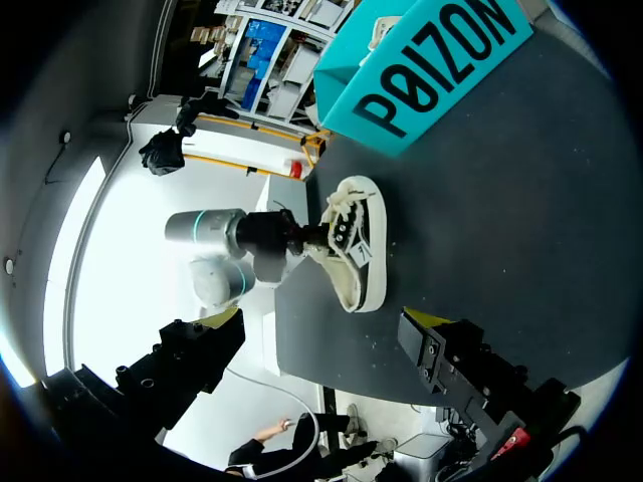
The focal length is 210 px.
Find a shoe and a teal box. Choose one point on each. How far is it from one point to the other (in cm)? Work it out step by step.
Shoe: pixel (354, 258), depth ≈ 32.2 cm
Teal box: pixel (363, 99), depth ≈ 24.7 cm
Offset across the image ≈ 22.4 cm
Depth offset = 32.2 - 24.7 = 7.5 cm
Distance = sqrt(offset across the image^2 + depth offset^2) = sqrt(22.4^2 + 7.5^2) = 23.6 cm
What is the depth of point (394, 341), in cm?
29.3
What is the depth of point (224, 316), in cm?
9.4
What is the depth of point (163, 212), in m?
1.542
